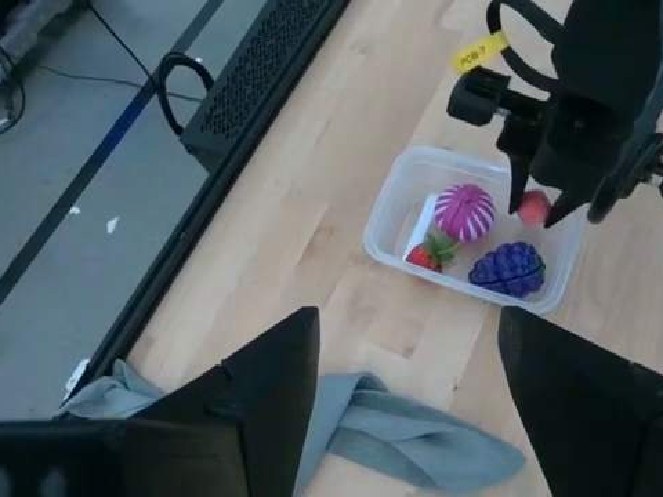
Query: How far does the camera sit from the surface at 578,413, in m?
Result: roughly 0.070 m
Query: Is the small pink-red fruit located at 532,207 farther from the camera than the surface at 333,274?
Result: no
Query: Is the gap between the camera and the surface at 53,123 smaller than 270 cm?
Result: yes
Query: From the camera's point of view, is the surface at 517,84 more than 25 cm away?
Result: yes
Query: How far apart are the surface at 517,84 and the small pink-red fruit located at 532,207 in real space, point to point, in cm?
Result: roughly 20.1 cm
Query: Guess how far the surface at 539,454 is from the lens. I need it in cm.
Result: roughly 8.4 cm
